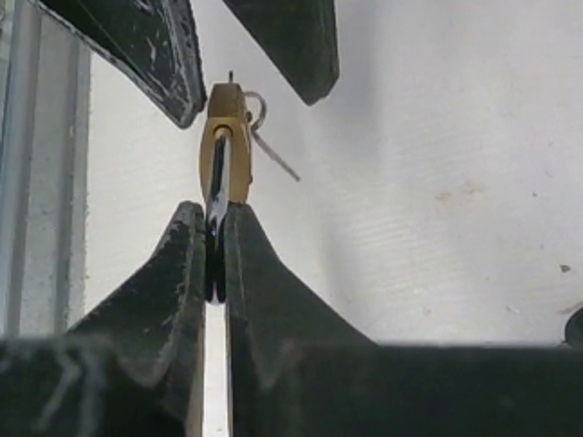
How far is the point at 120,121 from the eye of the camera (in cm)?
40.1

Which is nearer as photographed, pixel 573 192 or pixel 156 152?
pixel 573 192

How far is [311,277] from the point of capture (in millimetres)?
342

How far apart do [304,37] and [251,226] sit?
144 millimetres

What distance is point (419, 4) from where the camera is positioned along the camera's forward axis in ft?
1.242

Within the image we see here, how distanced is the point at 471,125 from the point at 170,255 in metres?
0.265

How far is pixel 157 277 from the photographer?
0.334 ft

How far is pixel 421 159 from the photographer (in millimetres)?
348

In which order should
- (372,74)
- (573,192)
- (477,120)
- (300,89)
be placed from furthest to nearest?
(372,74) → (477,120) → (573,192) → (300,89)

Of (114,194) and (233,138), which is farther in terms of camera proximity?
(114,194)

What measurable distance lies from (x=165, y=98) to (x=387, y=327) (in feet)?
0.538

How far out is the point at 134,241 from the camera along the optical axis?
1.221ft

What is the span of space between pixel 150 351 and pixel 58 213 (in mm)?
341

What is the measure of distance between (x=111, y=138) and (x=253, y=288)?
32.2 centimetres

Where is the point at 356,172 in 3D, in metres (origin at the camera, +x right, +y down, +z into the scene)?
(0.032, -0.023, 0.355)

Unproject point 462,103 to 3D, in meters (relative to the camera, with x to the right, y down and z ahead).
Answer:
(0.084, -0.057, 0.353)

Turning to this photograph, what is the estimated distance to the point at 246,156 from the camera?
0.178m

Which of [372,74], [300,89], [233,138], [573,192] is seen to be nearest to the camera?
[233,138]

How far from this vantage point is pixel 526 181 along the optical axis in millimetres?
333

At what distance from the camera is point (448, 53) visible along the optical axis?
36.4cm

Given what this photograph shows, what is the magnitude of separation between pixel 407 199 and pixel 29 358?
0.317 metres

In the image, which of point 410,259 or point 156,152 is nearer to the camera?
point 410,259

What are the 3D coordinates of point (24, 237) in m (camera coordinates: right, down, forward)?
(-0.154, 0.011, 0.396)
